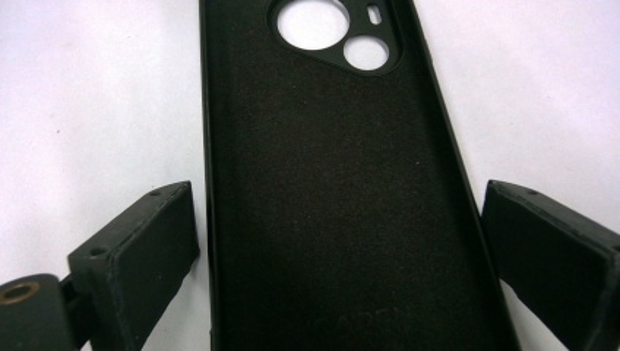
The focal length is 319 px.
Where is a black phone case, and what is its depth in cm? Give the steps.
Location: (336, 205)
Endpoints: (208, 181), (463, 170)
Apparent span = sqrt((463 - 208)**2 + (181 - 170)**2) = 255 px
Physical span ~ 7.4 cm
Depth = focal length * physical span / apparent span = 319 * 7.4 / 255 = 9.3 cm
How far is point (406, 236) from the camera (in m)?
0.087
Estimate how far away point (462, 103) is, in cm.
11.5
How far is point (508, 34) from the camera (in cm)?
12.6
